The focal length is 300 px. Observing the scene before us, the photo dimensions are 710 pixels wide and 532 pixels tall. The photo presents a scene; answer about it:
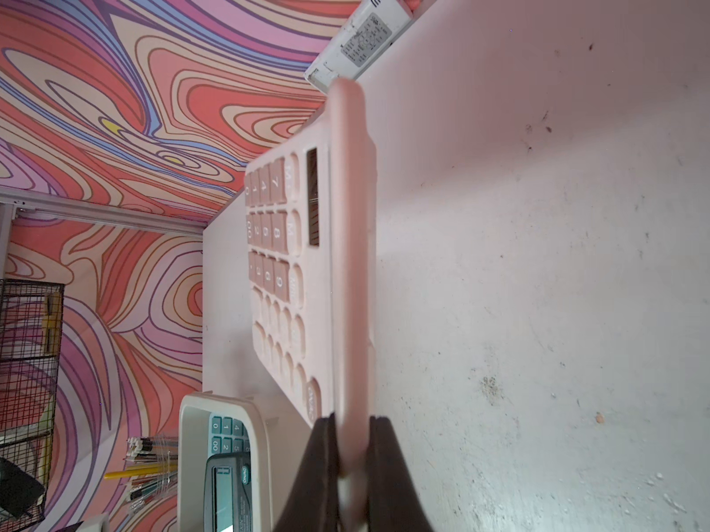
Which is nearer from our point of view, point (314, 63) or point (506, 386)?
point (506, 386)

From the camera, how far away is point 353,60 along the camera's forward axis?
40.2 centimetres

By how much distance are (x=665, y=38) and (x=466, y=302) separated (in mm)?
208

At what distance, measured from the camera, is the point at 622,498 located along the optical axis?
18.4 cm

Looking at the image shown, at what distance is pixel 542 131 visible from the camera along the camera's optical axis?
9.22 inches

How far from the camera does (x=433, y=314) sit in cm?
29.1

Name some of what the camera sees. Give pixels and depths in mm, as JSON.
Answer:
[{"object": "pale pink plastic calculator", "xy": [353, 257], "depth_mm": 78}, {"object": "white tabletop", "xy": [591, 276], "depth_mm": 204}]

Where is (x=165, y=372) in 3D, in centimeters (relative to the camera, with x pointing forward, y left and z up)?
(74.4, 46.8, -24.5)

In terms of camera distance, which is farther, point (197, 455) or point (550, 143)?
point (197, 455)

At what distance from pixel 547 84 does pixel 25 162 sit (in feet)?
2.696

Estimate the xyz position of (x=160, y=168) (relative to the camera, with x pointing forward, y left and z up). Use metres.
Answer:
(0.608, 0.393, 0.185)

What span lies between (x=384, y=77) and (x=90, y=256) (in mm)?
751

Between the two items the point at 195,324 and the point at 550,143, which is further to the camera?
the point at 195,324

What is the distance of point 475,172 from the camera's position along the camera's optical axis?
272 mm

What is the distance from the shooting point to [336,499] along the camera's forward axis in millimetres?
74

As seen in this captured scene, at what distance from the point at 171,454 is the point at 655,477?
54.2 centimetres

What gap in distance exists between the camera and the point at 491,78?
10.54 inches

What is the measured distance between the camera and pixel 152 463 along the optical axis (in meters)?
0.448
